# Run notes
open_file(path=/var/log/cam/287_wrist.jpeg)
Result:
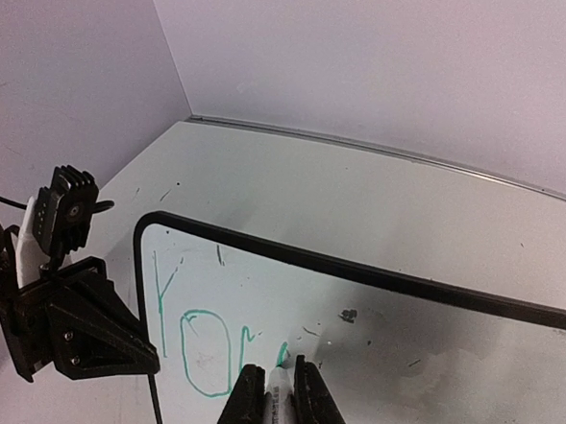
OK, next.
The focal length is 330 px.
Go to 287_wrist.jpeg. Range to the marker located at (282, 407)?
7.2cm
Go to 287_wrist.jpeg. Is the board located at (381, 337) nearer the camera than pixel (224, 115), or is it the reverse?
The board located at (381, 337)
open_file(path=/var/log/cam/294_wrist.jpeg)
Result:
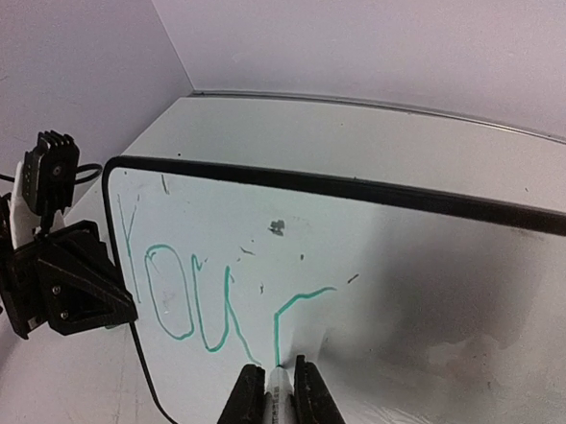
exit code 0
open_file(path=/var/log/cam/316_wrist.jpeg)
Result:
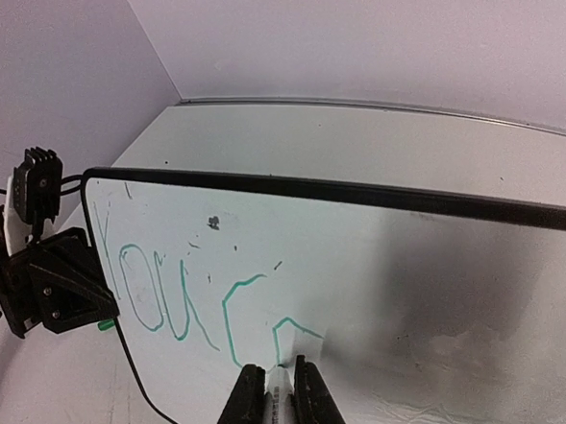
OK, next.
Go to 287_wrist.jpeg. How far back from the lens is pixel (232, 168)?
50.1cm
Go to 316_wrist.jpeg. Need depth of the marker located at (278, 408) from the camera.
7.2cm
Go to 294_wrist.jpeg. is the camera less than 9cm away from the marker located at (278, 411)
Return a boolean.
True
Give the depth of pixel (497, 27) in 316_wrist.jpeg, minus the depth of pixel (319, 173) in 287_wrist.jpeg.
-16.3cm
